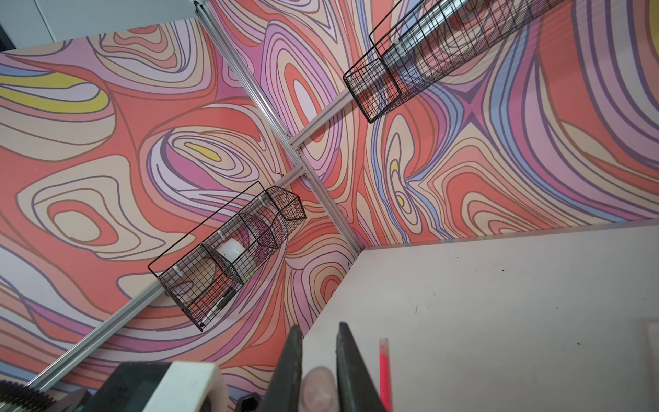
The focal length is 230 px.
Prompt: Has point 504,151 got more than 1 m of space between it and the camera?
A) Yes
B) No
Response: B)

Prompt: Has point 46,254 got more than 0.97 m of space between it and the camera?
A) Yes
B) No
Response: B)

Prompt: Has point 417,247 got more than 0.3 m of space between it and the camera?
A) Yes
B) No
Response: A)

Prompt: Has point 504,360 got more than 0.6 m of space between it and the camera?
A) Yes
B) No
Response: B)

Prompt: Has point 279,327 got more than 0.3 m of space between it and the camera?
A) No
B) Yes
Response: B)

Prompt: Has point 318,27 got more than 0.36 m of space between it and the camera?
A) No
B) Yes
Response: B)

